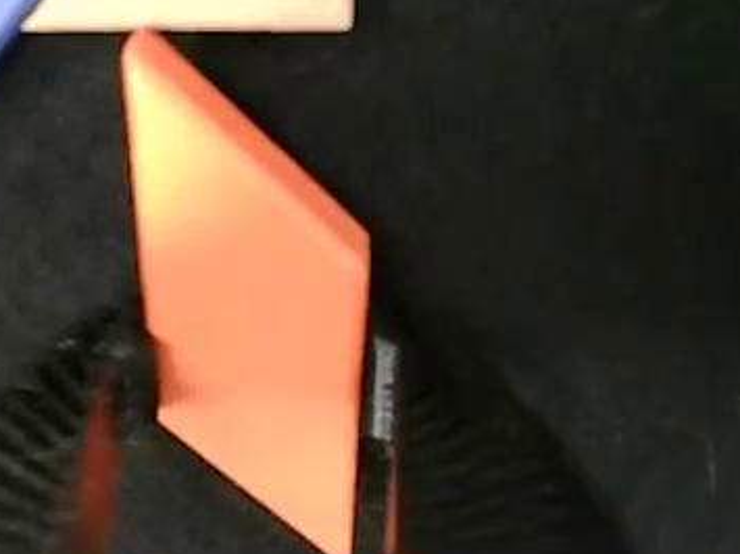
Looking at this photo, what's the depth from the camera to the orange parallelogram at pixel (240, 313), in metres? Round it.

0.11

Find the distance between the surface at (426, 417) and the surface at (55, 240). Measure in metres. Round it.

0.05

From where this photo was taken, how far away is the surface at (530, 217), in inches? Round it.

5

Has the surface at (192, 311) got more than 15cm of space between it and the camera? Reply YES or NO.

NO.

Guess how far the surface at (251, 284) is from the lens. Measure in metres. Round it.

0.11

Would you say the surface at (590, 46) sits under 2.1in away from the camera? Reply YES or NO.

NO.

